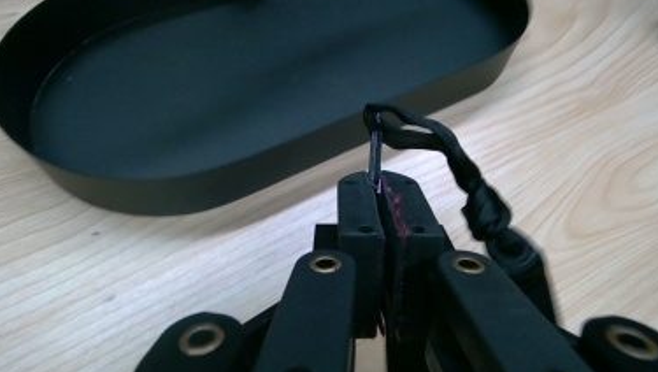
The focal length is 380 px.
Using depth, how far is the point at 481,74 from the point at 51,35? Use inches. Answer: 9.2 in.
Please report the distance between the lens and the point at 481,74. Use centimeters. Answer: 20.8 cm.
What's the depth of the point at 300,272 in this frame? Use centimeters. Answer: 6.9 cm.
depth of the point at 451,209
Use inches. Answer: 7.1 in.
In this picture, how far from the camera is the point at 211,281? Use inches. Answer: 6.2 in.
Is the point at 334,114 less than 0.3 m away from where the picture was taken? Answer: Yes.
